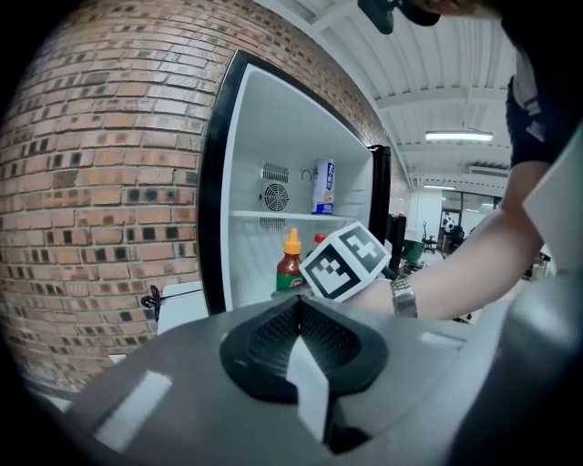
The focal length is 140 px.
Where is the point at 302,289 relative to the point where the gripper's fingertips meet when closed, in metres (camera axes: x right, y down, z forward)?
(0.003, 0.033, 0.080)

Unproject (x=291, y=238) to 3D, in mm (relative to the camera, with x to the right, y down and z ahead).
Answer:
(-6, 13, 250)

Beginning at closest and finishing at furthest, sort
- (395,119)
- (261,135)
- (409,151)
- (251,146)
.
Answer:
1. (261,135)
2. (251,146)
3. (395,119)
4. (409,151)

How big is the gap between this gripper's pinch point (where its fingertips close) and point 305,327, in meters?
0.027

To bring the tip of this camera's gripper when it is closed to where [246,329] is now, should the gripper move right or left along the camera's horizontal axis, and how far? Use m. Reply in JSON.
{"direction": "left", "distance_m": 0.033}

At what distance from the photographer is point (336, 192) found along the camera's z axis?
435 millimetres

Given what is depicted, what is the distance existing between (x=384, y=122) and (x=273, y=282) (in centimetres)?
270.1

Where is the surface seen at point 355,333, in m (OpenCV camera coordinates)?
(0.030, 0.051, 0.055)

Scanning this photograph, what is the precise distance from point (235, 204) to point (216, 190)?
0.724 feet

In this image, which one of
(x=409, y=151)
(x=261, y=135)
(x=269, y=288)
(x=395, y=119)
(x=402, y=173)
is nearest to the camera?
(x=261, y=135)

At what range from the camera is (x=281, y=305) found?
0.091 m

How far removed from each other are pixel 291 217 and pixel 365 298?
163 millimetres

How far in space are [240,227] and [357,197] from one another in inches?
13.45

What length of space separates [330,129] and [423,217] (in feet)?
18.905

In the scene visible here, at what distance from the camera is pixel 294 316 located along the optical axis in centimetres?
9.5

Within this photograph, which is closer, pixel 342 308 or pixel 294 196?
pixel 342 308

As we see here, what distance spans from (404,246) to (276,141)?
9.878 feet

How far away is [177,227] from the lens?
0.373m

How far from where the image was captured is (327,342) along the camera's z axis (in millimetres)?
73

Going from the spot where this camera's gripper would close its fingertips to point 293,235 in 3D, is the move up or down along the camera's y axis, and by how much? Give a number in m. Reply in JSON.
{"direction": "up", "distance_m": 0.045}

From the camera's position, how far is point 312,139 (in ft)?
0.956

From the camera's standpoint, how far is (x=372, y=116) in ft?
4.121

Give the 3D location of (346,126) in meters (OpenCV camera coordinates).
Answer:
(0.110, -0.223, 0.243)

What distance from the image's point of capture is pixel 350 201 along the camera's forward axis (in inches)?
15.81

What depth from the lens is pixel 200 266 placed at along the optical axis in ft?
0.399

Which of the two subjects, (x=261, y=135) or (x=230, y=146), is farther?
(x=261, y=135)

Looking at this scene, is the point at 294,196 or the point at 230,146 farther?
the point at 294,196
